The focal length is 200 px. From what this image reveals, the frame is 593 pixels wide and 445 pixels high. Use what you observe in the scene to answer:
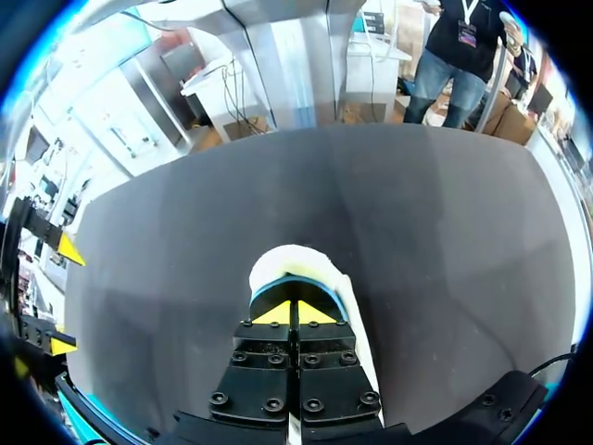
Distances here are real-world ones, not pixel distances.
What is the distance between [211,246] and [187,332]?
127 mm

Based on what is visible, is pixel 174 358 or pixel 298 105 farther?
pixel 298 105

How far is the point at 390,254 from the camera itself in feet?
0.684

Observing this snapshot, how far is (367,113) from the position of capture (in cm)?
97.5

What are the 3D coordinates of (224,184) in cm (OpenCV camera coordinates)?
(-11.5, -7.0, 30.0)

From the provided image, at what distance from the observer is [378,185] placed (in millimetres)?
251

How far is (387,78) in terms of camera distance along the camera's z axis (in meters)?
0.724

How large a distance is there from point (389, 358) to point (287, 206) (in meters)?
0.226

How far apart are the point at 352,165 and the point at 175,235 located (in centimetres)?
29.7

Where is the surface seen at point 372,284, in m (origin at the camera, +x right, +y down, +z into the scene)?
(0.086, 0.063, 0.198)

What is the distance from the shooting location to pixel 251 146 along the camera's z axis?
1.086ft

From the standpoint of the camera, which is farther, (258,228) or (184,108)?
(184,108)

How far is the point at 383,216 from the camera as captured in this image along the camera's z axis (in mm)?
231

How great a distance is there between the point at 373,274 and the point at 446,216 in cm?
13.9

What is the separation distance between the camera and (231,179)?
303mm

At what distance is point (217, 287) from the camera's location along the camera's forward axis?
22.6 cm

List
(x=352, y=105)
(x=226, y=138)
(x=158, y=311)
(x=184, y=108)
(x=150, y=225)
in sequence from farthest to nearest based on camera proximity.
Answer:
(x=184, y=108), (x=226, y=138), (x=352, y=105), (x=150, y=225), (x=158, y=311)

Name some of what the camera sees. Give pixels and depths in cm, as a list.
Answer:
- blue insole (295,283): 9.9 cm
